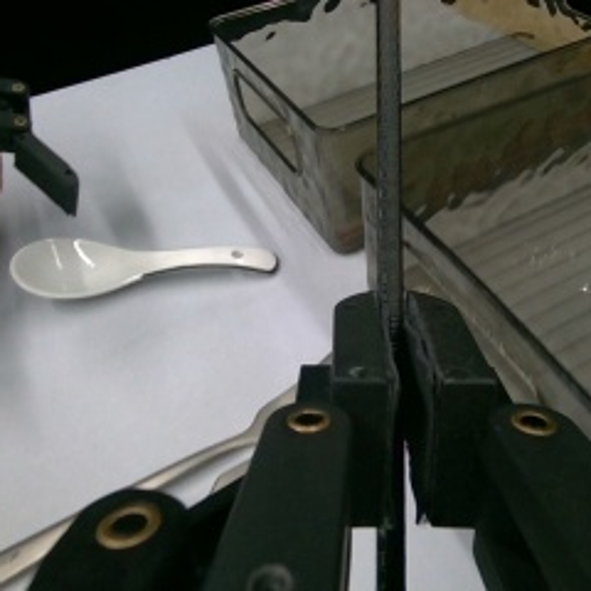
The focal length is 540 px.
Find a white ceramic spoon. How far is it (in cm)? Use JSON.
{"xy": [62, 267], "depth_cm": 28.4}
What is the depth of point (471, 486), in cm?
7.5
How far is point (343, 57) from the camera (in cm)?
37.8
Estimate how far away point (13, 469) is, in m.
0.223
